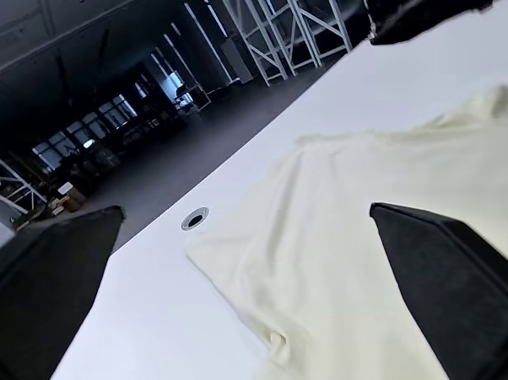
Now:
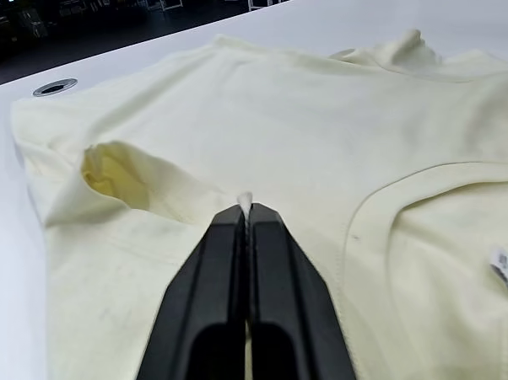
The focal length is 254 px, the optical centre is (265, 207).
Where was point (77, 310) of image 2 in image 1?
out of view
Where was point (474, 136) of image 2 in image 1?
out of view
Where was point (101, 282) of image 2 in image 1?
out of view
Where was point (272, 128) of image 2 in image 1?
hidden
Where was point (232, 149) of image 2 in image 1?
hidden
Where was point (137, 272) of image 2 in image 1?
out of view
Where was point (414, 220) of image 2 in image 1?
out of view
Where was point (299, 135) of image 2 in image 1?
hidden
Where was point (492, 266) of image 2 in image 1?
out of view
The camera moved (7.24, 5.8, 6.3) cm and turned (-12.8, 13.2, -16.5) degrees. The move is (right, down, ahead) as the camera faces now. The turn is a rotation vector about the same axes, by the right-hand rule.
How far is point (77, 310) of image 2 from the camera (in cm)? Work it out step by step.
In image 1: out of view, so can't triangulate
Depth by eye: about 10.4 cm
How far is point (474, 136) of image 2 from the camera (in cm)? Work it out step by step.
In image 1: out of view, so can't triangulate
Depth by eye: about 17.3 cm
